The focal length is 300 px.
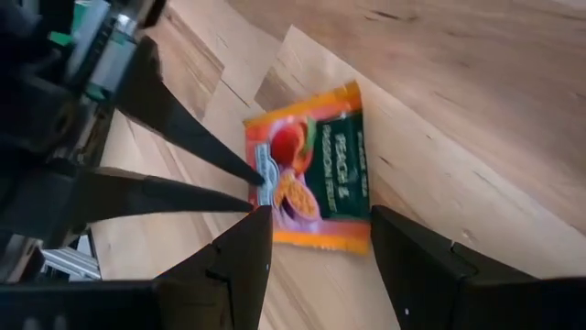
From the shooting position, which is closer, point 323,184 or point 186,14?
point 323,184

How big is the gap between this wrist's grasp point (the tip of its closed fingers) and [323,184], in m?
0.018

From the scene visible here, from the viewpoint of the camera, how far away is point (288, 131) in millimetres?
139

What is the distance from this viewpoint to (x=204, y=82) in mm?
198

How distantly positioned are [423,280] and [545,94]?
5.8cm

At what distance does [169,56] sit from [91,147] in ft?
0.465

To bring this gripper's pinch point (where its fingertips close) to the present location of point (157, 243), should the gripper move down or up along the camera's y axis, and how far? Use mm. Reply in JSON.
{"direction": "down", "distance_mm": 43}

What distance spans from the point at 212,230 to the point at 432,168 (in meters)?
0.134

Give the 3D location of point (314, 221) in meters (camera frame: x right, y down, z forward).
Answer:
(0.007, 0.024, 0.127)

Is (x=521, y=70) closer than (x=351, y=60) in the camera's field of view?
Yes

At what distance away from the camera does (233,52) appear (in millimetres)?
176

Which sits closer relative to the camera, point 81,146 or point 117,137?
point 81,146

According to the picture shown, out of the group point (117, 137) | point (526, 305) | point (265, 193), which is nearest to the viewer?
point (526, 305)

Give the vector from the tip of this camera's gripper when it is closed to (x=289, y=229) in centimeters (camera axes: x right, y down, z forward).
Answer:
(-1.4, 1.1, 2.7)

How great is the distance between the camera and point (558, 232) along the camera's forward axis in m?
0.074

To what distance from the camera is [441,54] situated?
0.095m

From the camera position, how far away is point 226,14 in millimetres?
183

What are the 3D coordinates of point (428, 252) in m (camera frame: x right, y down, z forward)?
(0.030, 0.020, 0.069)

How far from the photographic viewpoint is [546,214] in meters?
0.075

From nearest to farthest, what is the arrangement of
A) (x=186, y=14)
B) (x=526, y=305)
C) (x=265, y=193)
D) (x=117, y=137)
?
1. (x=526, y=305)
2. (x=265, y=193)
3. (x=186, y=14)
4. (x=117, y=137)

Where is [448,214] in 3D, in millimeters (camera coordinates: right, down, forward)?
(46, 15, 91)

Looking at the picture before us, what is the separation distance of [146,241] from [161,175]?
0.198ft

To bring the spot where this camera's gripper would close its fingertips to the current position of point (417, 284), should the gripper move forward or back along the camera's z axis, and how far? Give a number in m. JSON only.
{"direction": "back", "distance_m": 0.036}

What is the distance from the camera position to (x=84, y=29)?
0.109m

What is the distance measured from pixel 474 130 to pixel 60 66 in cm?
14.2

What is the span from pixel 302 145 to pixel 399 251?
0.215 ft

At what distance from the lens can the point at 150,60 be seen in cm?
12.0
